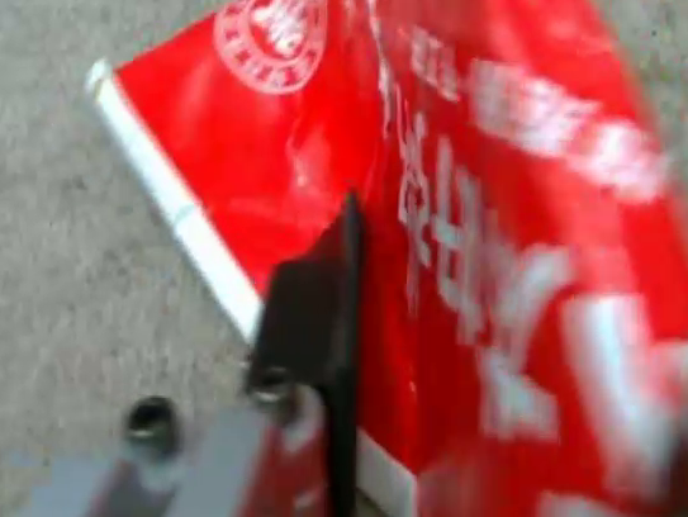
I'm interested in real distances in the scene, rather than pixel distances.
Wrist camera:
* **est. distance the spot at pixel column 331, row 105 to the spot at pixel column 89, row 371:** 68 mm
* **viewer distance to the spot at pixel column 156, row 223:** 147 mm
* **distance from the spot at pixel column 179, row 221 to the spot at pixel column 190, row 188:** 6 mm
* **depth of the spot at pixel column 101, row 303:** 140 mm
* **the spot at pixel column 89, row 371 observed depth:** 132 mm
